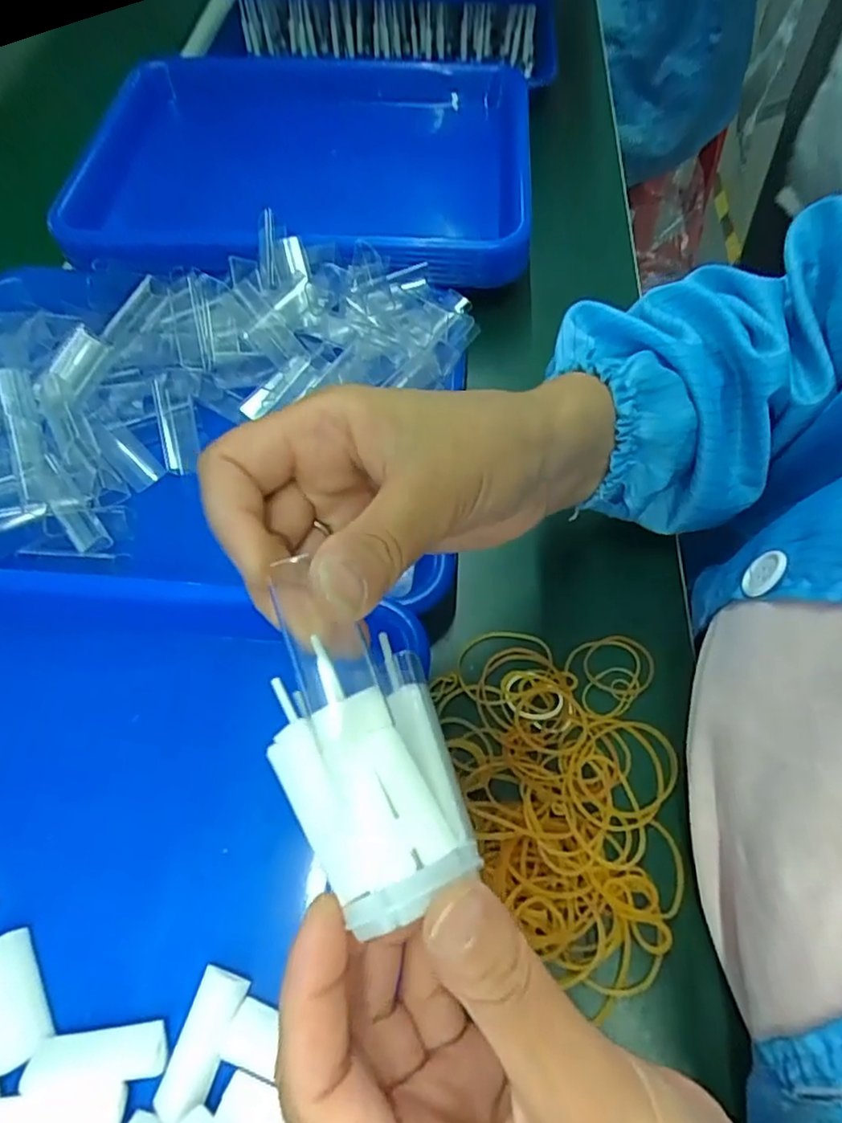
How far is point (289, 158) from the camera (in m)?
0.444
